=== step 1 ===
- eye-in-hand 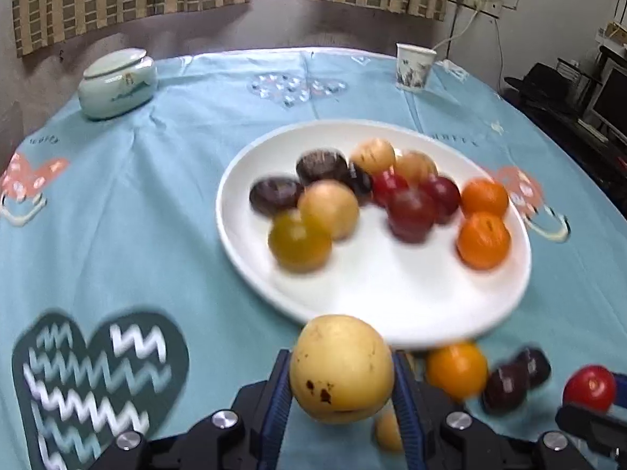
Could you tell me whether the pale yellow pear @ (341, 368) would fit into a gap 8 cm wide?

Yep.

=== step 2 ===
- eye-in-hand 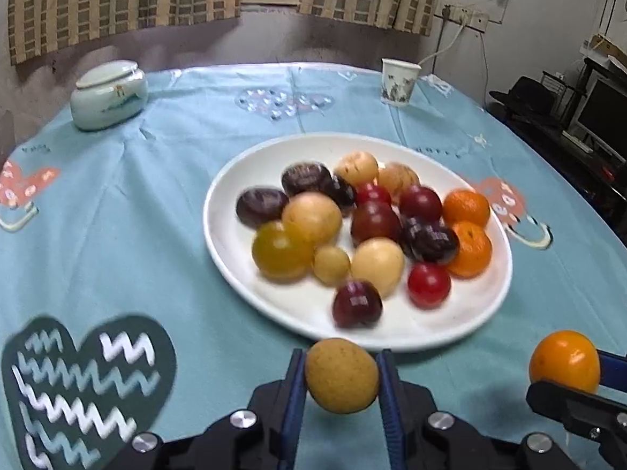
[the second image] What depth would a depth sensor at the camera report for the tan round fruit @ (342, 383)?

That's 10.3 cm.

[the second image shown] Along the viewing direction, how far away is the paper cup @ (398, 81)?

It's 50.4 cm away.

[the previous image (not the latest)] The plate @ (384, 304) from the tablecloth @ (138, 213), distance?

It's about 22.3 cm.

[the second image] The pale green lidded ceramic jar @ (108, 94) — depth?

About 33.3 cm.

